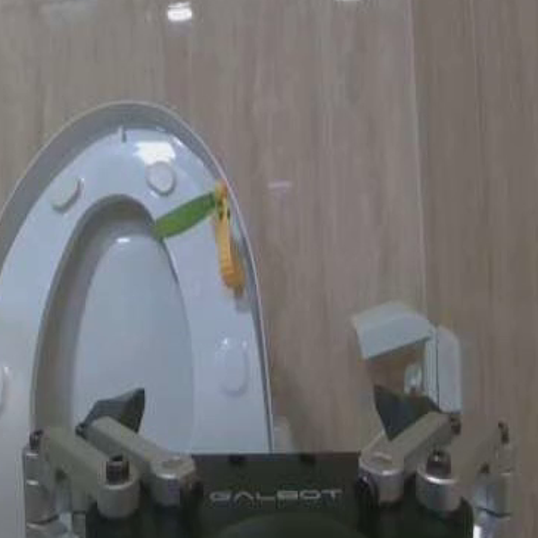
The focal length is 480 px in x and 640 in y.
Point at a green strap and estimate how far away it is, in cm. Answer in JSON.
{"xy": [190, 212], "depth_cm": 60.3}
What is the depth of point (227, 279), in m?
0.544
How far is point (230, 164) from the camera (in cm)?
90.9
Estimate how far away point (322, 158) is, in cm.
89.6
